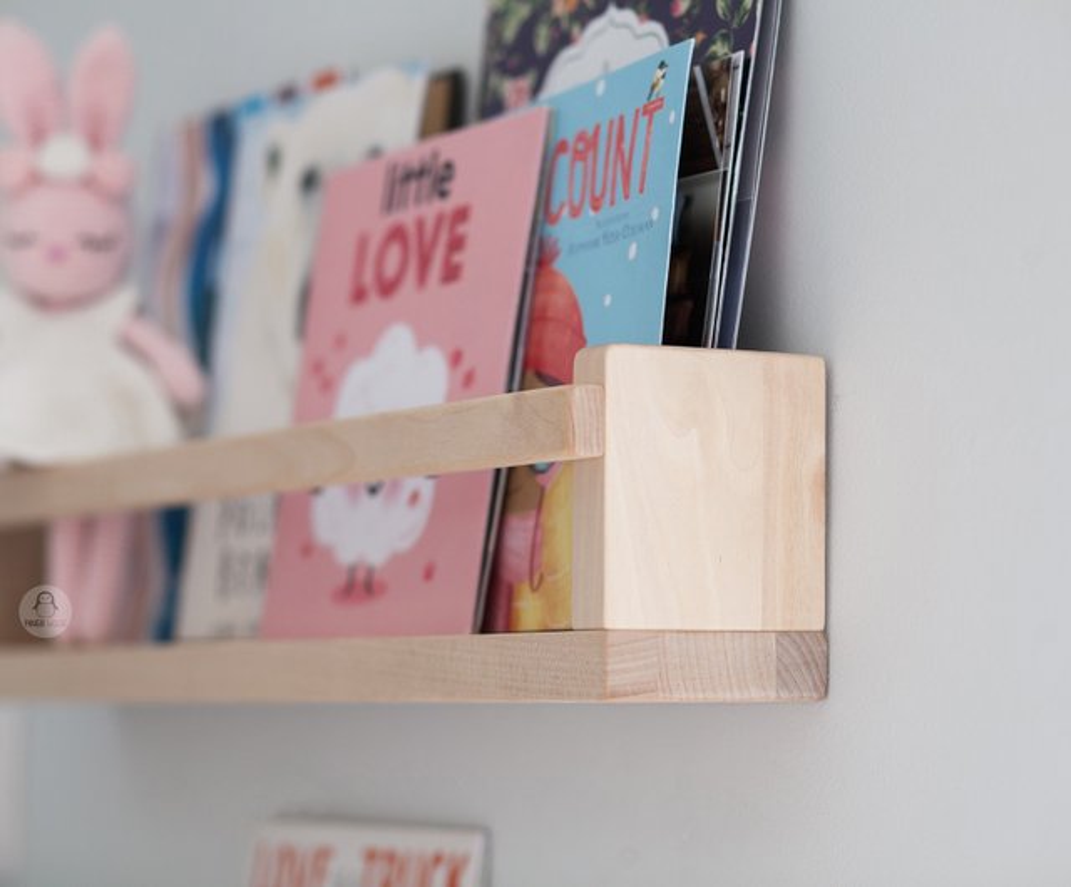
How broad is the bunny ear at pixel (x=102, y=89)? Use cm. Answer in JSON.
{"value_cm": 3}
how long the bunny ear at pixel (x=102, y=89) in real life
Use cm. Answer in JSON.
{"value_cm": 6}
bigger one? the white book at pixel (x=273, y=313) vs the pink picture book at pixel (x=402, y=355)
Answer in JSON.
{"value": "white book"}
